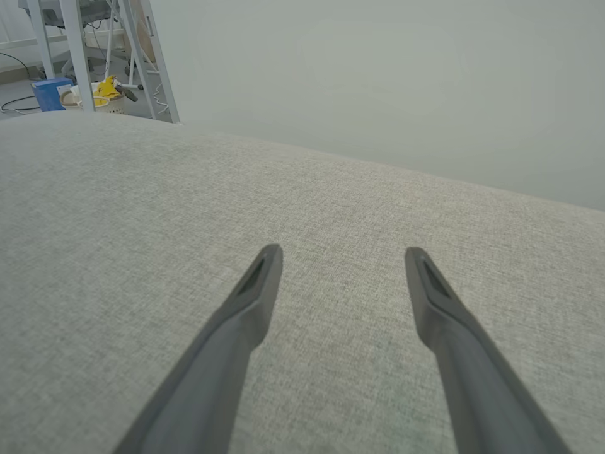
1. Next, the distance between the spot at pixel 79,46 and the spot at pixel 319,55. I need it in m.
It comes to 0.923 metres.
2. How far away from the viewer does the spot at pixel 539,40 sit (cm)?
It's about 32.8 centimetres away.
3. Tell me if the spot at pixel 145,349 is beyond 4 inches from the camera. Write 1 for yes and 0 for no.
1
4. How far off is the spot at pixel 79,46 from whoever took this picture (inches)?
38.8 inches from the camera.
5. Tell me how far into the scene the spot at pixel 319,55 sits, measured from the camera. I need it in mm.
The camera is 480 millimetres from the spot at pixel 319,55.
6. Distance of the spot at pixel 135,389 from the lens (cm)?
I'd estimate 11.3 centimetres.
